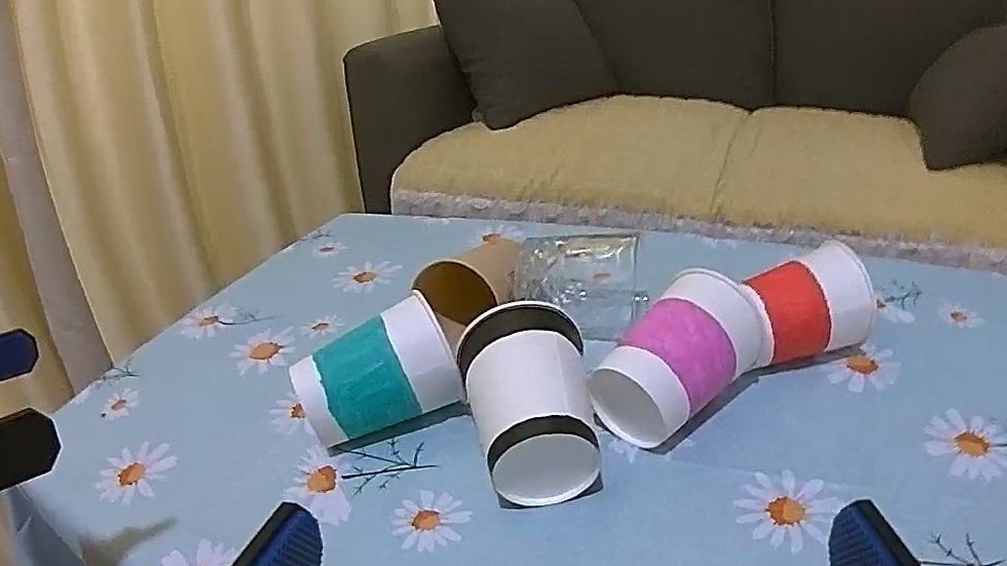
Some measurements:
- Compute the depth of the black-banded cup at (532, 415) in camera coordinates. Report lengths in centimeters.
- 29 centimeters
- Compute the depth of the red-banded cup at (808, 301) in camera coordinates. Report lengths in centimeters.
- 37 centimeters
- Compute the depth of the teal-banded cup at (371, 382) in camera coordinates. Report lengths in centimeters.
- 34 centimeters
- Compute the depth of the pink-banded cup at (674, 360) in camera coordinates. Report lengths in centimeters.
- 32 centimeters
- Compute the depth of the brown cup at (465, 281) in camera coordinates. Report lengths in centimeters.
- 45 centimeters
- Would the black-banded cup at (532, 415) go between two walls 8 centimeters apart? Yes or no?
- Yes
